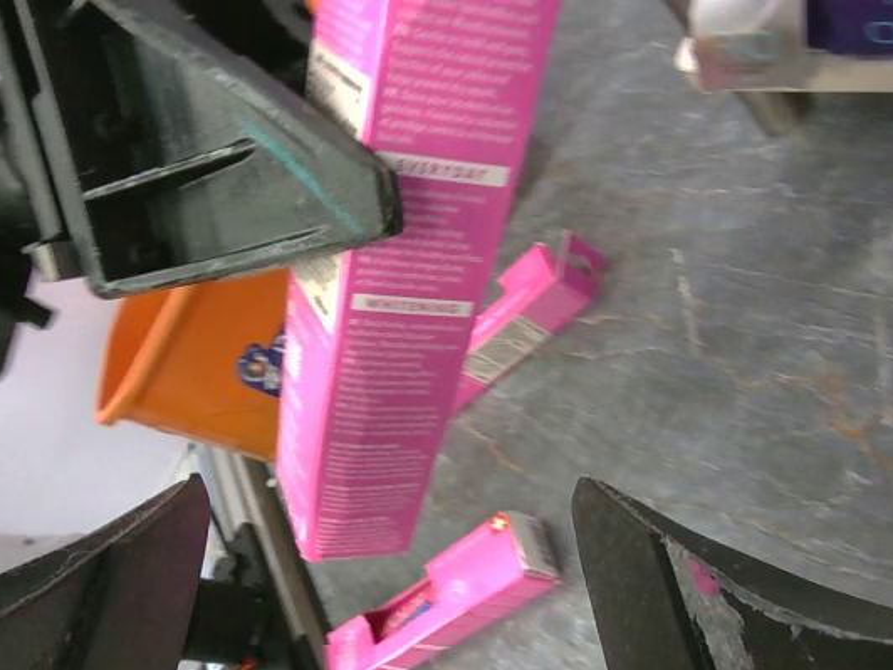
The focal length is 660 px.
**Question:** Sweeping your eyes across from the left edge, would the orange basket @ [195, 351] be seen after or before the midpoint?
**Answer:** before

**Question:** Starting from the middle of the photo, should the arm slide right or left to touch the orange basket @ [195, 351]?
**Answer:** left

